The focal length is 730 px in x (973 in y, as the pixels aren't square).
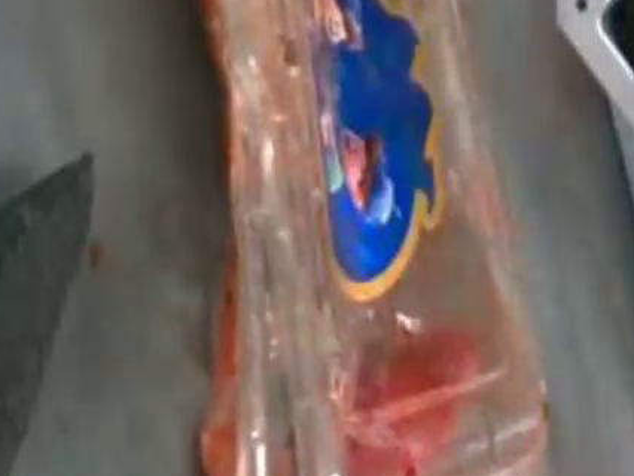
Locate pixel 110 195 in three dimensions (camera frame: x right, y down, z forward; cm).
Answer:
(-4.1, -0.7, 14.5)

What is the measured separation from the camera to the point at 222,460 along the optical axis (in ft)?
0.462

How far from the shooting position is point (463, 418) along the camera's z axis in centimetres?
15.0

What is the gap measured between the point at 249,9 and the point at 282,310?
0.132 feet

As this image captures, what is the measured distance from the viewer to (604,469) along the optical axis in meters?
0.277

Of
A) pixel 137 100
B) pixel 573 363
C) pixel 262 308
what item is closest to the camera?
pixel 262 308

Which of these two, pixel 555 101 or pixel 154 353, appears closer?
pixel 154 353

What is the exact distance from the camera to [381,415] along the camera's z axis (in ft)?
0.444

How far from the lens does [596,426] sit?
0.915 feet

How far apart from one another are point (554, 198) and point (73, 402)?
0.228 meters

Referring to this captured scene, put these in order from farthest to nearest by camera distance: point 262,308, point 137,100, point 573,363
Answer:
point 573,363
point 137,100
point 262,308

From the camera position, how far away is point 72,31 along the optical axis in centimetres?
14.6

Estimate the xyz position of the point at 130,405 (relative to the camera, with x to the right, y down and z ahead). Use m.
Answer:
(-0.036, 0.024, 0.138)

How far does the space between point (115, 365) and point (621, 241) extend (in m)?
0.291

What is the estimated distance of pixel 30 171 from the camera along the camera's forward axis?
0.436 ft

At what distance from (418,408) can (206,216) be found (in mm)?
56

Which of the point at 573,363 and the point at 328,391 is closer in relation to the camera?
the point at 328,391

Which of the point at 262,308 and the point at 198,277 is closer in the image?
the point at 262,308

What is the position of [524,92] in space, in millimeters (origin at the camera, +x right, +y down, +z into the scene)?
(88, -46, 307)

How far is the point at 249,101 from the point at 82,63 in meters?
0.043

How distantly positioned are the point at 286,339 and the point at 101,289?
41 mm

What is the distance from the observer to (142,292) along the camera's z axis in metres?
0.147

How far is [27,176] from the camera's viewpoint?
13.2 centimetres
